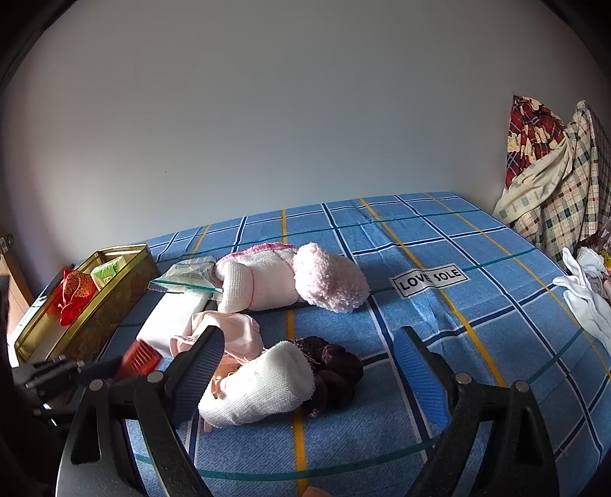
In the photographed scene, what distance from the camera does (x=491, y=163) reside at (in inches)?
17.21

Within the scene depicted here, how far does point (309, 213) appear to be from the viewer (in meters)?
0.42

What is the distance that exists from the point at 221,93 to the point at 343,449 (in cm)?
50.6

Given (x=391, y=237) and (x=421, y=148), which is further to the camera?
(x=421, y=148)

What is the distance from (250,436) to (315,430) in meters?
0.04

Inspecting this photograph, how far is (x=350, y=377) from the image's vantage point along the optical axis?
0.448 feet

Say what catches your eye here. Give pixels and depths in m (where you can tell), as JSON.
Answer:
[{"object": "white rolled cloth", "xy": [260, 386], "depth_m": 0.107}, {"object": "white-pink fluffy sock", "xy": [328, 283], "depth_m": 0.188}, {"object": "clear plastic bag", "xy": [187, 277]}]

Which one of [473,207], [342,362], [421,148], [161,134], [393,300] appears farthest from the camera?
[421,148]

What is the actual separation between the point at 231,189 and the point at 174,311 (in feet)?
0.98

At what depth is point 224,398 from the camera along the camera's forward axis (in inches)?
4.46

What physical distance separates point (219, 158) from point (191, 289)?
0.975 feet

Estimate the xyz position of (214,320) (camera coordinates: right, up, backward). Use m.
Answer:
(-0.074, -0.045, -0.171)

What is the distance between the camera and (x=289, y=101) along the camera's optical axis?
0.35 metres

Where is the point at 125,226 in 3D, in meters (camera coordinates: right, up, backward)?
(-0.433, 0.087, -0.425)

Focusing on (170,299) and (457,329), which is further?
(170,299)

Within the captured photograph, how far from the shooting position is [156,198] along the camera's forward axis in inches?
16.09

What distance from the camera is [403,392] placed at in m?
0.14

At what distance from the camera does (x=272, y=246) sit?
0.27 metres
